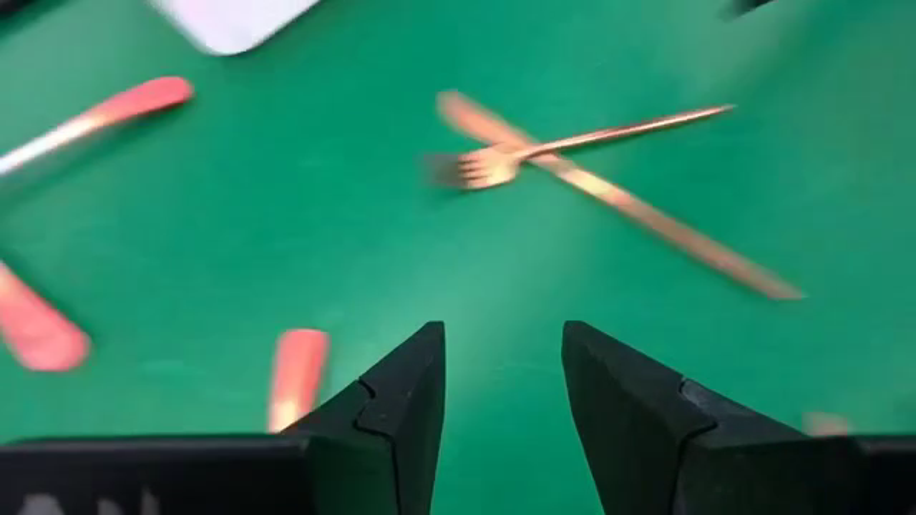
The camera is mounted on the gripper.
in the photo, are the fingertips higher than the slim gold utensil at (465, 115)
No.
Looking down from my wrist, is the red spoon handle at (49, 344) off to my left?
Yes
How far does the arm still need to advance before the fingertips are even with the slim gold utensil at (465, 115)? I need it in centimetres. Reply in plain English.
Ignoring sideways offset, the slim gold utensil at (465, 115) is ahead of the fingertips along the gripper's pointing direction by 19.6 centimetres.
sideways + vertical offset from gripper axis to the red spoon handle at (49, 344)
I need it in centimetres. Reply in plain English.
In the end effector's frame, pointing the fingers straight at the red spoon handle at (49, 344) calls for a shift of 21.4 centimetres left and 6.0 centimetres down.
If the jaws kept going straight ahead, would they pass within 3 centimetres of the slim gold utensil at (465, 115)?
No
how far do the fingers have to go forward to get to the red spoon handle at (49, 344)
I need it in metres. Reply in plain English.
Projected onto the approach axis, the distance from the fingertips to the red spoon handle at (49, 344) comes to 0.101 metres.
